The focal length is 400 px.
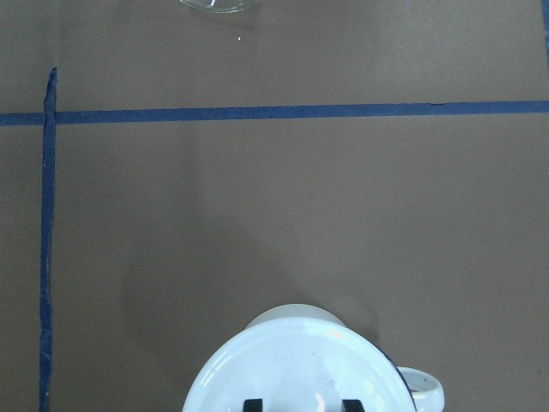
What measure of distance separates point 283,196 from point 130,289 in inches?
5.33

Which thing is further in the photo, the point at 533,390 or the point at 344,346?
the point at 533,390

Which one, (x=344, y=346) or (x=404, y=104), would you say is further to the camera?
(x=404, y=104)

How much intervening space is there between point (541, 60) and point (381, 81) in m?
0.129

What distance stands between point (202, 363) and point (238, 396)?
13.1 centimetres

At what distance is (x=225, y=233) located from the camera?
11.99 inches

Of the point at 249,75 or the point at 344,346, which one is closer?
the point at 344,346

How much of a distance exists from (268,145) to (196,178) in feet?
0.200

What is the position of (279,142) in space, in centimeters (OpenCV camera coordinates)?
(0.4, -5.0, 30.9)

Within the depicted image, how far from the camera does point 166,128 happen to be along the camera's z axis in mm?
309

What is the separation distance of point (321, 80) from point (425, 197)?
0.399 feet

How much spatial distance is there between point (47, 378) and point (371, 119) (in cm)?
31.5

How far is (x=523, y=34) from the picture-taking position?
315mm

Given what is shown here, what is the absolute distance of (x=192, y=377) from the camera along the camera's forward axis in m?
0.298

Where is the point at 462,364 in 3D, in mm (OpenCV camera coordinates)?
(142, 118, 299)

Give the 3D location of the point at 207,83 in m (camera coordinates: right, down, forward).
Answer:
(-0.053, -0.097, 0.312)

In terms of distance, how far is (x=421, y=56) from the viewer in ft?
1.028

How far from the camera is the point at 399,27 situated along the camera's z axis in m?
0.315

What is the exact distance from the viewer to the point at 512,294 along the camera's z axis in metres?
0.302

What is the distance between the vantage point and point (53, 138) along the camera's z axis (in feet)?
1.011

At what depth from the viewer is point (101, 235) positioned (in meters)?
0.304
